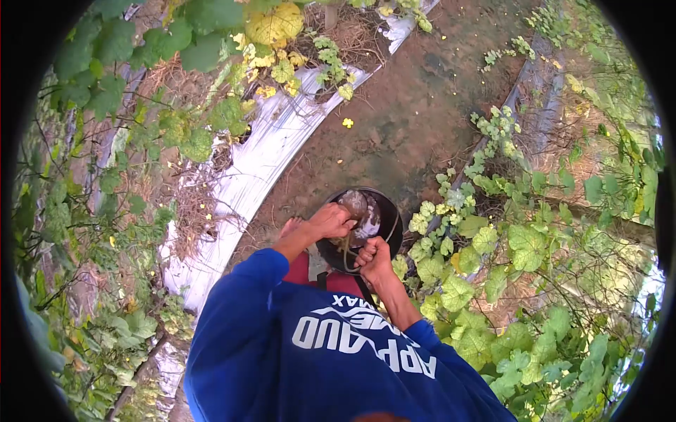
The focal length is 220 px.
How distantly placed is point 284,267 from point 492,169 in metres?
1.369

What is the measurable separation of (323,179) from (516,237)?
3.313ft

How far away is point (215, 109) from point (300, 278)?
70.9 centimetres

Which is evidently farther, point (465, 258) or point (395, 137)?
point (395, 137)

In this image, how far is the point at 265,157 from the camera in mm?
1043

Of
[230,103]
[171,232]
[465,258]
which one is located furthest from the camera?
[171,232]

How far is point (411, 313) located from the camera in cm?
41.5

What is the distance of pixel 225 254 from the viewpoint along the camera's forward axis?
116.1 cm

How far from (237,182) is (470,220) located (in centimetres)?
132.2

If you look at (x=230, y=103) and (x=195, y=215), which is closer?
(x=230, y=103)

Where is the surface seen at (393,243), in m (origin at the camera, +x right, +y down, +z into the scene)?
(0.180, 0.080, 0.748)

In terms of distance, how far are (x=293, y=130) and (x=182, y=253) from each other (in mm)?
1021

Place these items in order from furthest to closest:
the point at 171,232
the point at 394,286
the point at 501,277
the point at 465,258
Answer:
the point at 171,232 > the point at 465,258 > the point at 501,277 > the point at 394,286

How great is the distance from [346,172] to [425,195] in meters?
0.497

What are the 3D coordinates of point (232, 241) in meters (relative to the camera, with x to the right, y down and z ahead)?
(-0.646, 0.124, 1.150)

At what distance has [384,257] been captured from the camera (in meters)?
0.494

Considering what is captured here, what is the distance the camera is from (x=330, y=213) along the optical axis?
0.559m

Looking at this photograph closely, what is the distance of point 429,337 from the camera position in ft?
1.218

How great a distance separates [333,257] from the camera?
30.80 inches

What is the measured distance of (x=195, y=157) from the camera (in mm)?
585

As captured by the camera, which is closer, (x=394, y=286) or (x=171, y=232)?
(x=394, y=286)

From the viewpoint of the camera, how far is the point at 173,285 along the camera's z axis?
111.4 centimetres

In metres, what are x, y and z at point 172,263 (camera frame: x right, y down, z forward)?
(-1.143, 0.286, 1.095)
